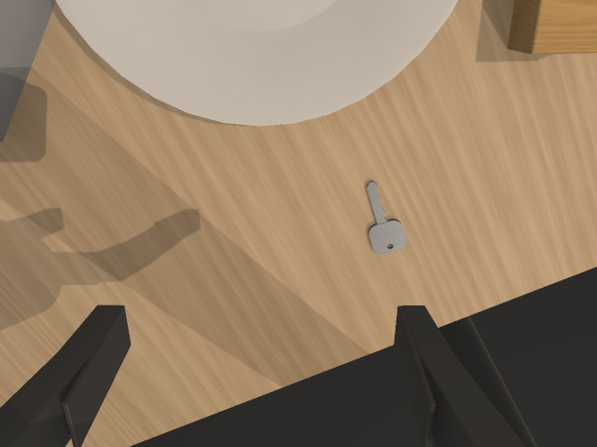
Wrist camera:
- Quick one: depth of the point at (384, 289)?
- 33.8 centimetres
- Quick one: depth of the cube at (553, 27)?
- 23.6 centimetres
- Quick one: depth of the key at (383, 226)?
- 31.5 centimetres
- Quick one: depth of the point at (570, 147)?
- 29.4 centimetres
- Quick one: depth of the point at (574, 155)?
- 29.6 centimetres
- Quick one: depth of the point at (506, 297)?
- 33.9 centimetres
